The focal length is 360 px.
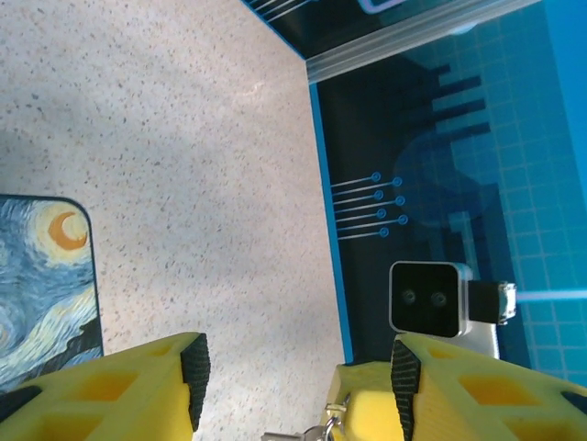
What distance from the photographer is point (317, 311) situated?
23.21 inches

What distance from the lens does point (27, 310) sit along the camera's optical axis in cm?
16.1

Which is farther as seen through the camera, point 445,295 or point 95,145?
point 95,145

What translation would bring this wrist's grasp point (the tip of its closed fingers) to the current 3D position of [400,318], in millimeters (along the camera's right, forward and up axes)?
(62, 119, -24)

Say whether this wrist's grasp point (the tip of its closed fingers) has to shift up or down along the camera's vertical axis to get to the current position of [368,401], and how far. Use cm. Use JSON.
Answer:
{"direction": "down", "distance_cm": 3.2}

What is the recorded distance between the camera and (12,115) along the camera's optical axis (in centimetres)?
23.6

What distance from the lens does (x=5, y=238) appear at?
158mm

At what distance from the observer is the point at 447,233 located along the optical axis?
651 mm

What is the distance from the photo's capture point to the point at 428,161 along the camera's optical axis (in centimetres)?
67.3

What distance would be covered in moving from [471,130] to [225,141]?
17.97 inches

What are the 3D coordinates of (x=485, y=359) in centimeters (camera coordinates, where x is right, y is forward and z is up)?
(4.0, 7.4, -2.9)

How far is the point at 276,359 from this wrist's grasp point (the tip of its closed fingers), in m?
0.397

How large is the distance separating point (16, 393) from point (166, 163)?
1.020 ft

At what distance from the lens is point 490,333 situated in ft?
0.640

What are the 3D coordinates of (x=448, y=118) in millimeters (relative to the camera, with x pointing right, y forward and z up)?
(287, 660, 188)

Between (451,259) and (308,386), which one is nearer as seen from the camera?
(308,386)

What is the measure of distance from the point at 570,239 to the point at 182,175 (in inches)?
23.37

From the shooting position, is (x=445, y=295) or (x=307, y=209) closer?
(x=445, y=295)

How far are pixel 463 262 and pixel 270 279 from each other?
0.369 meters

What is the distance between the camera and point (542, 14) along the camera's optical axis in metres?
0.595

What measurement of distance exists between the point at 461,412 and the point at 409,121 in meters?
0.704

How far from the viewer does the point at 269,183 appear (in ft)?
1.710

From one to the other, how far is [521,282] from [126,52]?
65.1 centimetres

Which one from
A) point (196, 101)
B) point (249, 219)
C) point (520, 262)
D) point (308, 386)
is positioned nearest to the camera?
point (196, 101)

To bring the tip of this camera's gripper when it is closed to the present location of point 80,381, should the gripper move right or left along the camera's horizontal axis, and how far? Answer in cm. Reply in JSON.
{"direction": "left", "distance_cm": 4.1}

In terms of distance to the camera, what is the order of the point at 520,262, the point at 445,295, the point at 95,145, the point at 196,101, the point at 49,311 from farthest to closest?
the point at 520,262 > the point at 196,101 > the point at 95,145 > the point at 445,295 > the point at 49,311

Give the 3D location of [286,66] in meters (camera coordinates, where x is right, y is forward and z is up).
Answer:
(-0.012, 0.645, 0.277)
